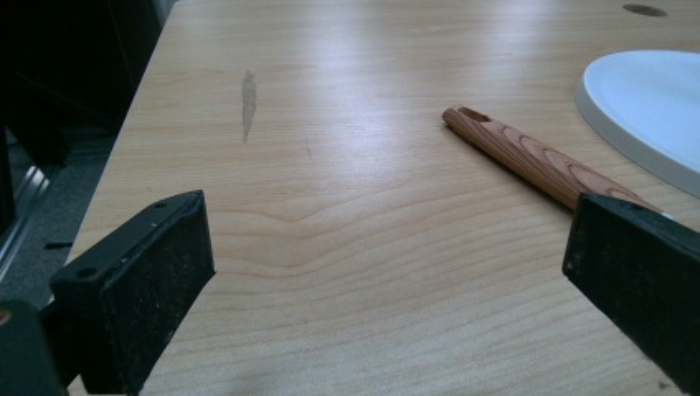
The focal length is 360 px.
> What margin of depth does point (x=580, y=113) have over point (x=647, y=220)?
172 millimetres
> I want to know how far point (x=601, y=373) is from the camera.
119 millimetres
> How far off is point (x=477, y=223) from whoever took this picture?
167 millimetres
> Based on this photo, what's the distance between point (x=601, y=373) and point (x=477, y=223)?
71 millimetres
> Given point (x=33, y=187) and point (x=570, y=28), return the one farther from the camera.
point (x=33, y=187)
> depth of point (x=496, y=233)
163 millimetres
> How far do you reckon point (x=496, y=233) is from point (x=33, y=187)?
1328 millimetres
